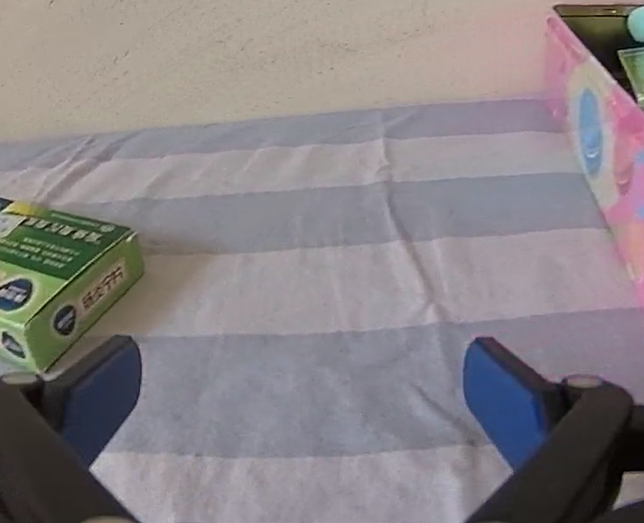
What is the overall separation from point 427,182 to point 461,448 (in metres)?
0.183

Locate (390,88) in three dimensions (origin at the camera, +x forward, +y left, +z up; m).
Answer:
(0.465, -0.051, 0.126)

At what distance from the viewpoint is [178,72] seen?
0.454 meters

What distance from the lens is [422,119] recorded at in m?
0.433

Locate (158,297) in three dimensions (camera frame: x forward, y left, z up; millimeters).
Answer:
(293, 74, -17)

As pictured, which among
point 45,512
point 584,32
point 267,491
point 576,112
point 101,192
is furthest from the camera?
point 584,32

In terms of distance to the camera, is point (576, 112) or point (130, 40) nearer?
point (576, 112)

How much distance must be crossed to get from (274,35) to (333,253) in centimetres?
20.5

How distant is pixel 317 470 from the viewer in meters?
0.209

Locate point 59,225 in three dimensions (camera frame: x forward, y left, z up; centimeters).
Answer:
(29.7, 12.6, 1.6)

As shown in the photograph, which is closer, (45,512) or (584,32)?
(45,512)

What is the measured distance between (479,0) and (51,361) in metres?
0.362

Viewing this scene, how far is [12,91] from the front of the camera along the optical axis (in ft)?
1.500

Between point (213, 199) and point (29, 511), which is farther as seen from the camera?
point (213, 199)

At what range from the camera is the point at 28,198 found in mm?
388

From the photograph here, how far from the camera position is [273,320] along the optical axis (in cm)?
27.3

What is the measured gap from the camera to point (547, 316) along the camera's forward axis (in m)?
0.257

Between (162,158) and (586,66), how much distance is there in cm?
27.1

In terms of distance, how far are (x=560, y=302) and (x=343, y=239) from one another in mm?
110

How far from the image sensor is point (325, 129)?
43.3 centimetres

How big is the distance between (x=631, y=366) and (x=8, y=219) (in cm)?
29.3

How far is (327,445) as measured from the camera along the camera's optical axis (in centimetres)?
21.7

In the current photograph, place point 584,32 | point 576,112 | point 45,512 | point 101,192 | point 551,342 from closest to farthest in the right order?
point 45,512, point 551,342, point 576,112, point 101,192, point 584,32
